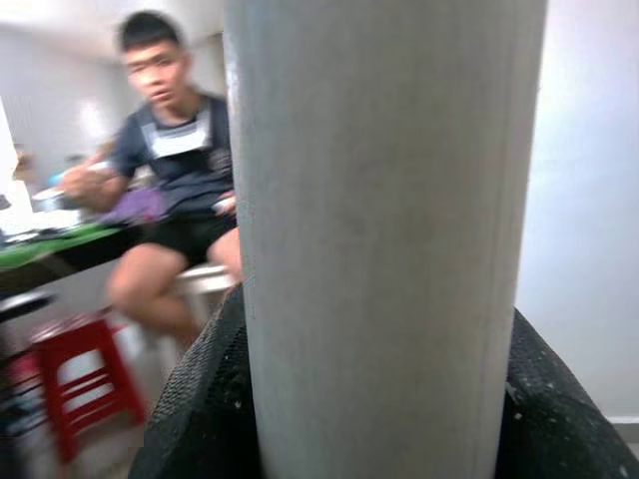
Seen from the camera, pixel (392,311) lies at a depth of 5.8cm.
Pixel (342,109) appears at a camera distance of 5.2cm.
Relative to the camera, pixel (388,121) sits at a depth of 5.2cm.
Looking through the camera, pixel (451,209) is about 5.5cm away.
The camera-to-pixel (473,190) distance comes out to 5.5cm.
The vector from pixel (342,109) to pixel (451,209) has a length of 2.0cm.
